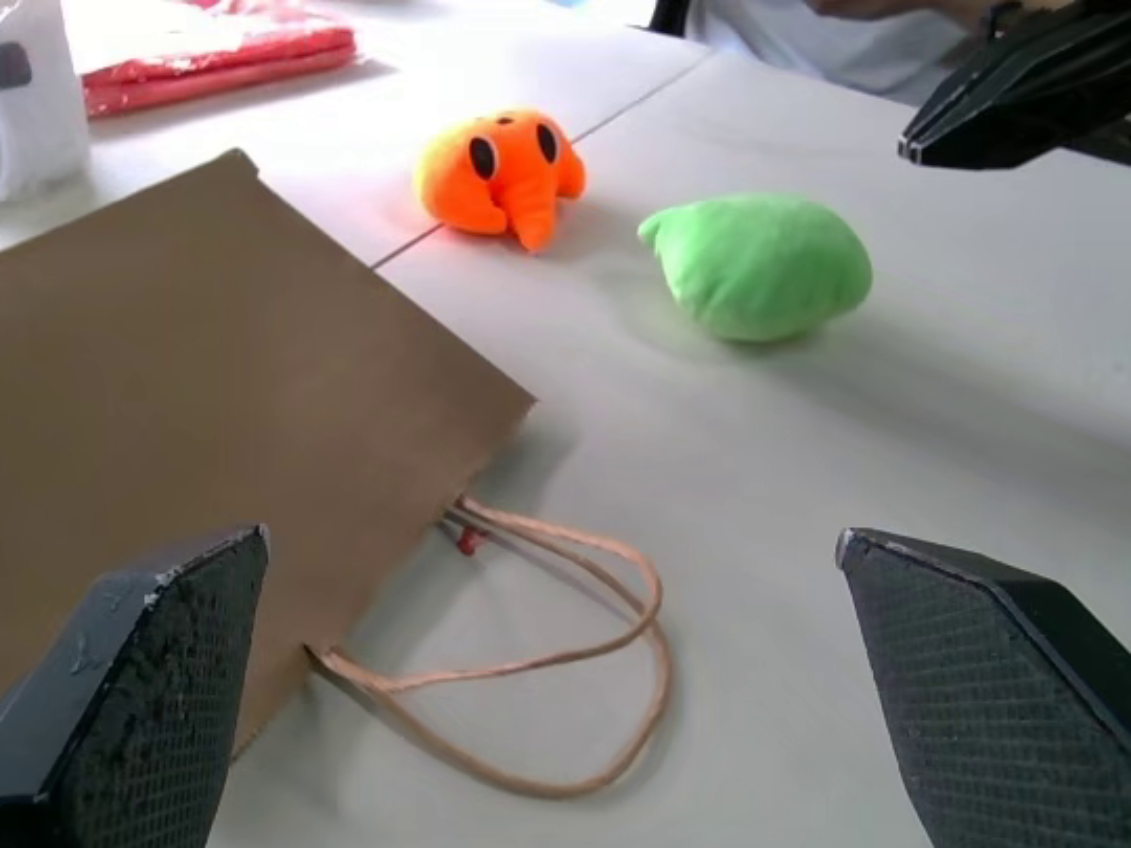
Input: Tell me the distance from the viewpoint to the white T-shirt. Report lengths in mm. No need to be exact. Reply in plain English.
Output: Along the camera's viewing axis, the white T-shirt is 816 mm out.
Input: How much is the width of the rounded green plush toy near <757, 266>? Report lengths in mm. No need to be exact. Reply in plain English.
Output: For the rounded green plush toy near <757, 266>, the width is 88 mm.
Input: How wide do my fingers need to spread to hold the lumpy orange plush toy near <493, 176>? Report lengths in mm. No need to be exact. Reply in plain English.
Output: The lumpy orange plush toy near <493, 176> measures 82 mm across.
